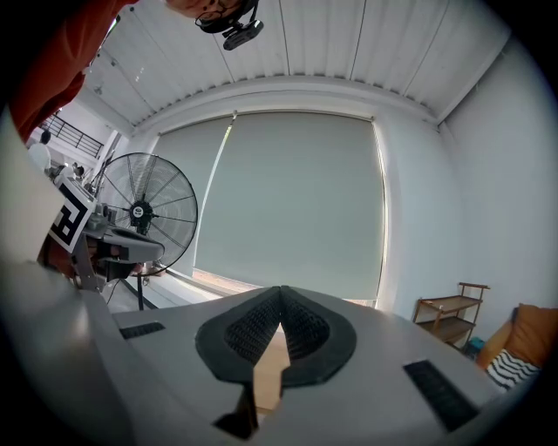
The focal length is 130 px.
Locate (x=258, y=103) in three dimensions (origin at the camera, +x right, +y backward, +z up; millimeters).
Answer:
(-278, -1287, 1472)

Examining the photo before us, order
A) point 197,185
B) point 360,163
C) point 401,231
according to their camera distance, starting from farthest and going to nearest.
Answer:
1. point 197,185
2. point 360,163
3. point 401,231

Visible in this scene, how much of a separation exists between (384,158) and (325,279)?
1315 millimetres

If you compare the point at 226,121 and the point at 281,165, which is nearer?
the point at 281,165

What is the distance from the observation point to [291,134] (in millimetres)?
1268

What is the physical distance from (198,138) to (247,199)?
1.26 m

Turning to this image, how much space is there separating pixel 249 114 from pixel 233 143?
50.8cm

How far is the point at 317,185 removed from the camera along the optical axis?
114.3 centimetres

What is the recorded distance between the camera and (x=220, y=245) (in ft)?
3.82

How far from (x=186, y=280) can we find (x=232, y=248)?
2.447 feet

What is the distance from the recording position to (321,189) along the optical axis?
44.60 inches

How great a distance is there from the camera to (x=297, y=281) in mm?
1034

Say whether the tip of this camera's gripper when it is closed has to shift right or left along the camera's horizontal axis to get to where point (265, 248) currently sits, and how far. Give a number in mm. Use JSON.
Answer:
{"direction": "left", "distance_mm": 126}

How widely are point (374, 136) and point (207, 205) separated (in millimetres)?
1998

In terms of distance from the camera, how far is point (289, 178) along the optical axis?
1.19 metres

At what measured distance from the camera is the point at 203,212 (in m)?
1.24

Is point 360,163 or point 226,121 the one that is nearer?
point 360,163

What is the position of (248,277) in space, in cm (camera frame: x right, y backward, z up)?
(-29.0, -108.8, -49.0)

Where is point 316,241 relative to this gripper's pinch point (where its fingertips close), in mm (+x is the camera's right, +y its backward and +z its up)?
(299, -961, -112)

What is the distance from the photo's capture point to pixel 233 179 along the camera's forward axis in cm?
126.0

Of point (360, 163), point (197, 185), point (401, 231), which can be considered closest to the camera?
point (401, 231)

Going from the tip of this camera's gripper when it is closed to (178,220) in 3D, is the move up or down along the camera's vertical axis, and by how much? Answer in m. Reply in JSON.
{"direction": "up", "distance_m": 0.060}

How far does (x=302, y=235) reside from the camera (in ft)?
3.58

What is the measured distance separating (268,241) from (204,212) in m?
0.75

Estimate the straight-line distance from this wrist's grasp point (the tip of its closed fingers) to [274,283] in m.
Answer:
1.06

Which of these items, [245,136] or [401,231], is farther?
[245,136]

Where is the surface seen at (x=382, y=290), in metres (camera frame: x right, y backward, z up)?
(0.875, -0.893, -0.594)
